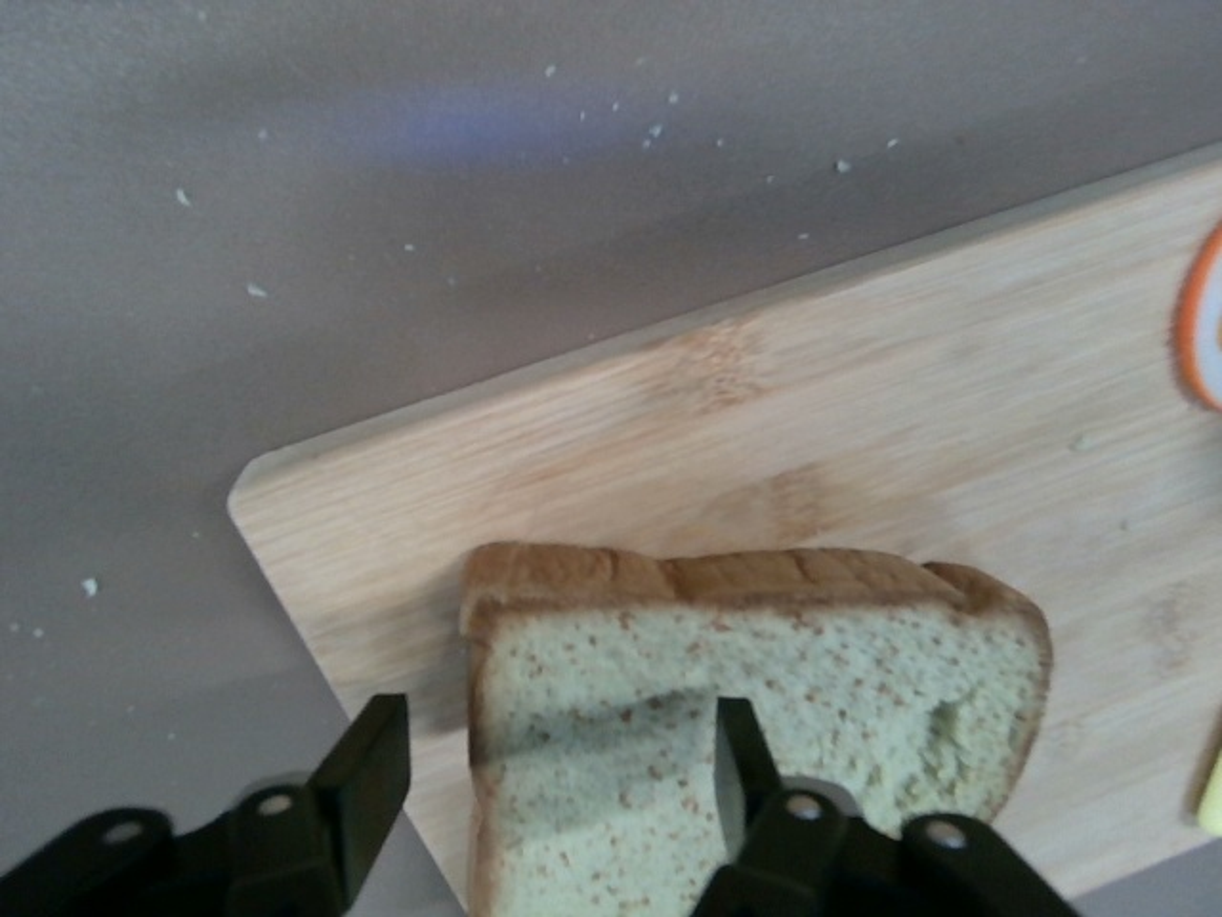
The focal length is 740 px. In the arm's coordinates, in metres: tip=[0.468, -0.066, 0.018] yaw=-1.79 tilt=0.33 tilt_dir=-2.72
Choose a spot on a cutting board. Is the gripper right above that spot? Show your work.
Cutting board: pixel (961, 396)
Going straight down, the gripper lands at: (566, 730)
Offset right in the image ≈ 0.090 m
Offset up in the image ≈ 0.069 m
Image right, in the arm's axes = (cos(yaw), sin(yaw)) = (cos(-1.79), sin(-1.79)) = (-0.217, -0.976)
Image up, in the arm's axes = (-sin(yaw), cos(yaw)) = (0.976, -0.217)
Move = offset right × image right + offset up × image up = 0.090 × (-0.217, -0.976) + 0.069 × (0.976, -0.217) = (0.048, -0.103) m
New position = tip + move = (0.468, -0.066) + (0.048, -0.103) = (0.516, -0.169) m
Length of the move = √(0.048² + (-0.103)²) = 0.114 m
Lined up (within 0.02 m)? 0.114 ≥ 0.02, so no
